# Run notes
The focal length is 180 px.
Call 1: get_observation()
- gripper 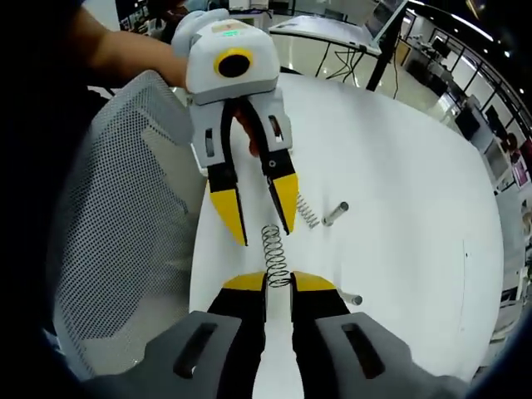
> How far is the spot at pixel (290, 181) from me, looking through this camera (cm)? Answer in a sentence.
Looking through the camera, the spot at pixel (290, 181) is about 14.1 cm away.
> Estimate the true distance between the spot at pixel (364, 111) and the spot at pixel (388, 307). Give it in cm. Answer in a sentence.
A straight line from the spot at pixel (364, 111) to the spot at pixel (388, 307) would be 40.9 cm long.
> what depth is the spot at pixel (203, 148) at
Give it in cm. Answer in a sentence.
The distance from the camera to the spot at pixel (203, 148) is 13.0 cm.
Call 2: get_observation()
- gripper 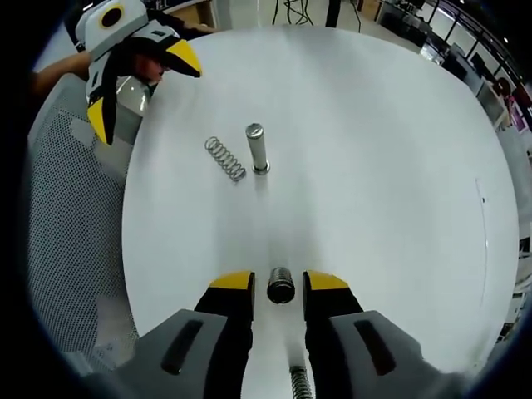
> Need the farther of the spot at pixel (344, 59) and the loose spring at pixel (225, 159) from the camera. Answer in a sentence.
Between the spot at pixel (344, 59) and the loose spring at pixel (225, 159), the one lying at greater depth is the spot at pixel (344, 59).
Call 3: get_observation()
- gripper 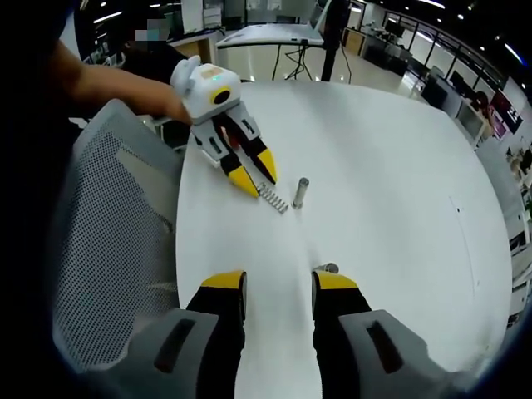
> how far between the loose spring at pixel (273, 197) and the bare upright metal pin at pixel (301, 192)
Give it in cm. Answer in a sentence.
The 3D distance between the loose spring at pixel (273, 197) and the bare upright metal pin at pixel (301, 192) comes to 5.4 cm.
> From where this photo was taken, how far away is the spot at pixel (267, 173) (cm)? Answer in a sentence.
The range from the camera to the spot at pixel (267, 173) is 24.5 cm.
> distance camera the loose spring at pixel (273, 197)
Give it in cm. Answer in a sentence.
Relative to the camera, the loose spring at pixel (273, 197) sits at a depth of 25.0 cm.
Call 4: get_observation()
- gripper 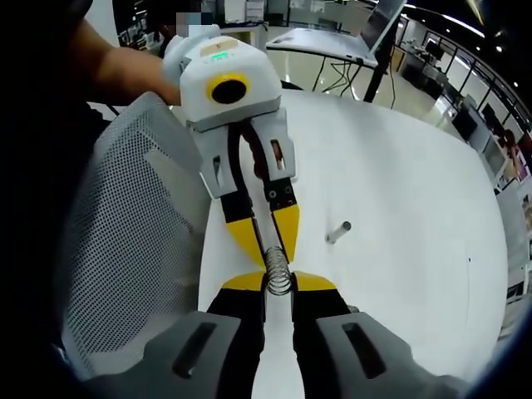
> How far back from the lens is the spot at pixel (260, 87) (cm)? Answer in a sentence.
Measured from the camera, the spot at pixel (260, 87) is 9.5 cm away.
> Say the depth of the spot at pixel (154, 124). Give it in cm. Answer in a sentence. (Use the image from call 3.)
The spot at pixel (154, 124) appears at a camera distance of 64.0 cm.
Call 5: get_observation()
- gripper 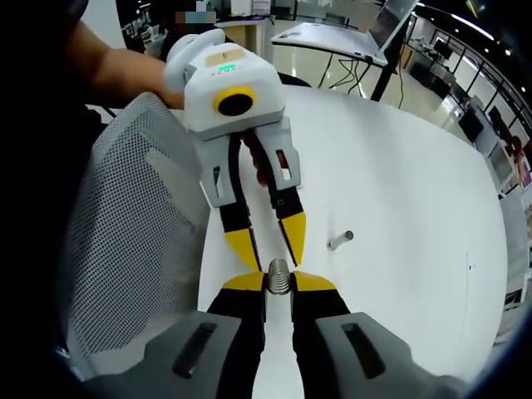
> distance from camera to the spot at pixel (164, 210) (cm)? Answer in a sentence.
The spot at pixel (164, 210) sits 22.1 cm from the camera.
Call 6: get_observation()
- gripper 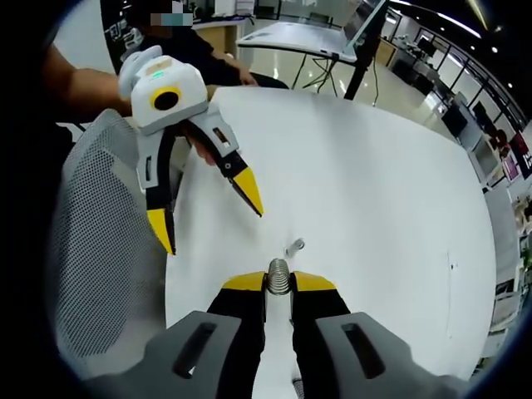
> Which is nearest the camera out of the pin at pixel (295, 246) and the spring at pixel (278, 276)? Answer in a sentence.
Of the pin at pixel (295, 246) and the spring at pixel (278, 276), the lower depth value goes to the spring.
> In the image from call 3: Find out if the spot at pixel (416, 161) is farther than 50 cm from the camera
no
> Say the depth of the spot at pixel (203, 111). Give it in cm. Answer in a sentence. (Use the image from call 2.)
Looking through the camera, the spot at pixel (203, 111) is about 18.8 cm away.
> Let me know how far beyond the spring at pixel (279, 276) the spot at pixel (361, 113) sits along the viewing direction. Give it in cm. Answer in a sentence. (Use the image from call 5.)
Seen from the camera, the spot at pixel (361, 113) lies further off than the spring at pixel (279, 276) by about 25.4 cm.
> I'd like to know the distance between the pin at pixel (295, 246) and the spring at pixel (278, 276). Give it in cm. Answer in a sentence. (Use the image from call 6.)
The pin at pixel (295, 246) and the spring at pixel (278, 276) sit about 7.6 cm from each other.
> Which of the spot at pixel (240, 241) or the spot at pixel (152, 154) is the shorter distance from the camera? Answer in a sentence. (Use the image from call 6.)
Of the two, the spot at pixel (240, 241) and the spot at pixel (152, 154), the one nearest the camera is the spot at pixel (152, 154).
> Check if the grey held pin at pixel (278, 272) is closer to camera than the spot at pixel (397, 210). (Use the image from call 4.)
yes
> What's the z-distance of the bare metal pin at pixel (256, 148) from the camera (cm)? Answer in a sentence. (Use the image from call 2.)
The picture puts the bare metal pin at pixel (256, 148) at a depth of 12.6 cm.
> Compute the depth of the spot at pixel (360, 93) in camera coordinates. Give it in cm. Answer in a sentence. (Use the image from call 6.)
The spot at pixel (360, 93) sits 184.1 cm from the camera.
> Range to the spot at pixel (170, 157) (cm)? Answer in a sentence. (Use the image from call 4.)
The spot at pixel (170, 157) appears at a camera distance of 22.5 cm.
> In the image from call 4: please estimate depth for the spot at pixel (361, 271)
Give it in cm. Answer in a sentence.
The estimated depth of the spot at pixel (361, 271) from the camera is 21.1 cm.
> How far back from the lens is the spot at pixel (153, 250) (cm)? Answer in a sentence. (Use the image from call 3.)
The spot at pixel (153, 250) sits 22.8 cm from the camera.
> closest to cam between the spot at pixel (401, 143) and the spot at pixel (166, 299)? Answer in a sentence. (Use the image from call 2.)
Depth-wise, of the spot at pixel (401, 143) and the spot at pixel (166, 299), the nearer is the spot at pixel (166, 299).
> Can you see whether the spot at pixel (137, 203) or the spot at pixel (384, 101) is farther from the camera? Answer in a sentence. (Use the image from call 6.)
Of the spot at pixel (137, 203) and the spot at pixel (384, 101), the more distant from the viewpoint is the spot at pixel (384, 101).
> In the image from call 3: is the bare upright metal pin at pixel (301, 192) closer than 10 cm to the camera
no
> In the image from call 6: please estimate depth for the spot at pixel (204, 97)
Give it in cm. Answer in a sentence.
Measured from the camera, the spot at pixel (204, 97) is 13.5 cm away.
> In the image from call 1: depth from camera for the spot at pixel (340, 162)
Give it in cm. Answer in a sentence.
The spot at pixel (340, 162) sits 27.7 cm from the camera.
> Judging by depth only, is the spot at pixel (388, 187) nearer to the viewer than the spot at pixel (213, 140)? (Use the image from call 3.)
no
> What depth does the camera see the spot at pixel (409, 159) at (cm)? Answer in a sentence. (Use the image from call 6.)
The camera is separated from the spot at pixel (409, 159) by 34.4 cm.
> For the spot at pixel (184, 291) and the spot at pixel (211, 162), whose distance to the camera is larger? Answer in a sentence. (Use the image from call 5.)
Measured from the camera, the farther of the spot at pixel (184, 291) and the spot at pixel (211, 162) is the spot at pixel (184, 291).
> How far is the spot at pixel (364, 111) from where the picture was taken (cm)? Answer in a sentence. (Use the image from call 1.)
The spot at pixel (364, 111) has a depth from the camera of 34.8 cm.
